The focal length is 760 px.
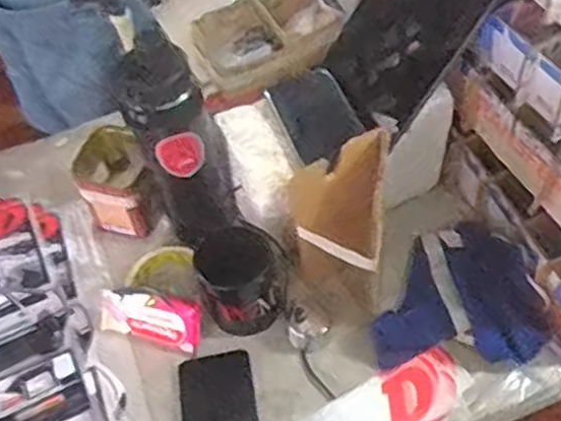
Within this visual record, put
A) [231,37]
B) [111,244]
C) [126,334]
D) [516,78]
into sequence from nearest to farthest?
1. [516,78]
2. [126,334]
3. [111,244]
4. [231,37]

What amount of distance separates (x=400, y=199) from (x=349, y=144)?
216mm

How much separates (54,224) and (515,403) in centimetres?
59.3

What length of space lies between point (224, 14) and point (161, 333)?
0.446 m

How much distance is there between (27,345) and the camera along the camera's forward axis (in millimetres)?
853

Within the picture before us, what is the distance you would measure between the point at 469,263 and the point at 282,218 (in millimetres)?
210

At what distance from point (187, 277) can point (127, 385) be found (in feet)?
0.546

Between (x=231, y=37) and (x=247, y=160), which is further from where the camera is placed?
(x=231, y=37)

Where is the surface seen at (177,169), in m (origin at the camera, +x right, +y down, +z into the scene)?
(-0.106, -0.042, 0.787)

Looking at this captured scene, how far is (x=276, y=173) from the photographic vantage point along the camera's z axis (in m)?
0.798

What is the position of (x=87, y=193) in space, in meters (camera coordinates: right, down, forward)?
(-0.224, -0.019, 0.894)

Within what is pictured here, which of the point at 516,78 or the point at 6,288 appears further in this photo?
the point at 6,288

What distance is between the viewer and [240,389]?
785 millimetres

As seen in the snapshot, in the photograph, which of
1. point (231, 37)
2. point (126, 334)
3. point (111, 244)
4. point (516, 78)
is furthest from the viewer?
point (231, 37)

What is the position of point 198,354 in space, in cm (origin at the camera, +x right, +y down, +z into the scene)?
(-8.7, 15.4, 80.9)

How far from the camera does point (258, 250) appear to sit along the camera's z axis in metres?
0.801

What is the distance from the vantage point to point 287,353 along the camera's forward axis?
0.812 m

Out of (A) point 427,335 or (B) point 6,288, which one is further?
(B) point 6,288

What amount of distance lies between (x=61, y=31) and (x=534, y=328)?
2.671 feet

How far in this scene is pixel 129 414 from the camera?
78.5 cm

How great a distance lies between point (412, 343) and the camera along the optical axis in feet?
2.645

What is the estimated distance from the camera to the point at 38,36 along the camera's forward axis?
1.192 metres

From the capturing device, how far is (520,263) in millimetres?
775
